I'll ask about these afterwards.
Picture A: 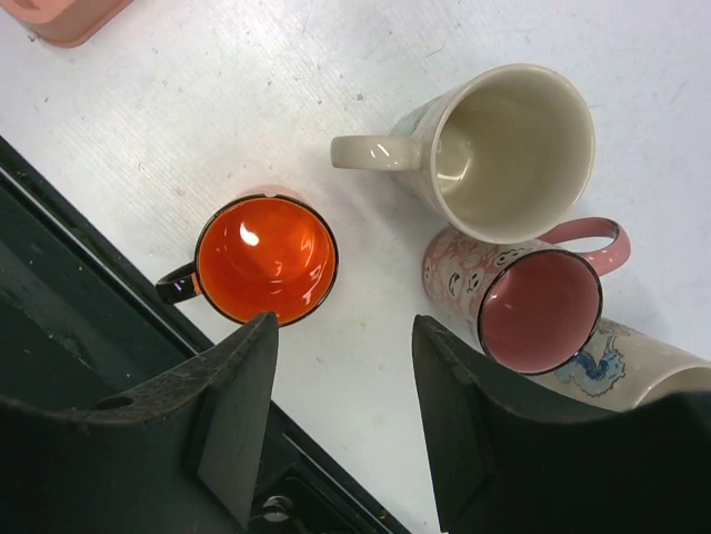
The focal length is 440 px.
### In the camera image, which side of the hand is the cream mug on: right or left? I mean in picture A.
right

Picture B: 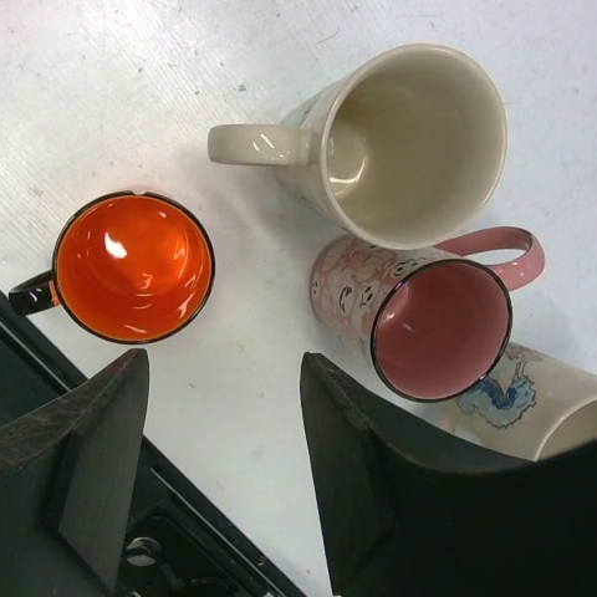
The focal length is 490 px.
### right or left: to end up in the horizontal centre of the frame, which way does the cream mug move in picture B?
left

